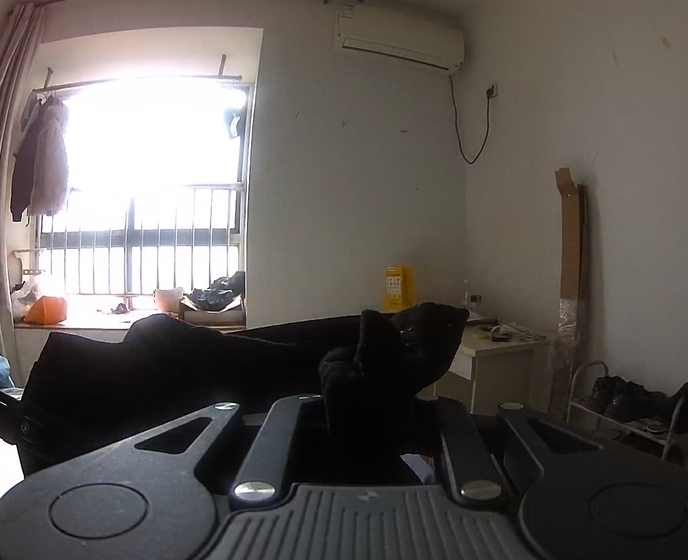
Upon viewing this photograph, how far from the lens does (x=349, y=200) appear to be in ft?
6.567

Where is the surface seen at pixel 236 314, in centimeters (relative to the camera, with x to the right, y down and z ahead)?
(-57.5, 18.1, 201.6)

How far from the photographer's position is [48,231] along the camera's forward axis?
2.227 metres

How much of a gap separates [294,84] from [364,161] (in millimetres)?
578

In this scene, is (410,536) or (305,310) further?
(305,310)

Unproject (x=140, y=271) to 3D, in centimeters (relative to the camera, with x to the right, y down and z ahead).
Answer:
(-140.7, -6.1, 243.0)

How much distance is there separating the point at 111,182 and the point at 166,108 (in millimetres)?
637

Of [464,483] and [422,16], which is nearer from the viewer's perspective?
[464,483]

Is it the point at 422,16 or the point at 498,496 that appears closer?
the point at 498,496

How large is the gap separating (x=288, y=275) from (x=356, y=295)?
36.8cm

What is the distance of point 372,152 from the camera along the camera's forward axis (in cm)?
202.5

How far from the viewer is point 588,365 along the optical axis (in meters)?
1.179

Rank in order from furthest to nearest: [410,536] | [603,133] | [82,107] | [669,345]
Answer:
[82,107] > [603,133] > [669,345] > [410,536]

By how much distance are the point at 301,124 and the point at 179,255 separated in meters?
1.247

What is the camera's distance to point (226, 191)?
8.443ft

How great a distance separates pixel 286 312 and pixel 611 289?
148.3 centimetres

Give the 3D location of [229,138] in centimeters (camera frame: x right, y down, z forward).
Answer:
(-78.3, -94.7, 242.6)

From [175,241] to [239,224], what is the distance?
1.538ft

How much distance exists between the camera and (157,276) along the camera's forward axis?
245.8cm

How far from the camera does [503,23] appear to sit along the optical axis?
1574 mm

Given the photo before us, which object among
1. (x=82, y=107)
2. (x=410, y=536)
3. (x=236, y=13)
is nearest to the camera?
(x=410, y=536)

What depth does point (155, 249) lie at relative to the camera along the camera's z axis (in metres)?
2.454

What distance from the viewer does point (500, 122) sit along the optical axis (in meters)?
1.726
